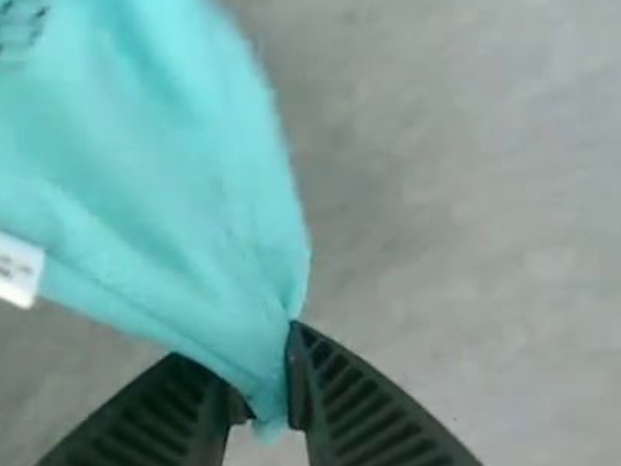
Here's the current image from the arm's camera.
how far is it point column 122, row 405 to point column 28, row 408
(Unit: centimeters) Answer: approx. 17.3 cm
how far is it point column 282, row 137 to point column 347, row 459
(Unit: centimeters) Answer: approx. 20.4 cm
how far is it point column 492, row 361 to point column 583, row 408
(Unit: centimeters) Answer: approx. 8.5 cm
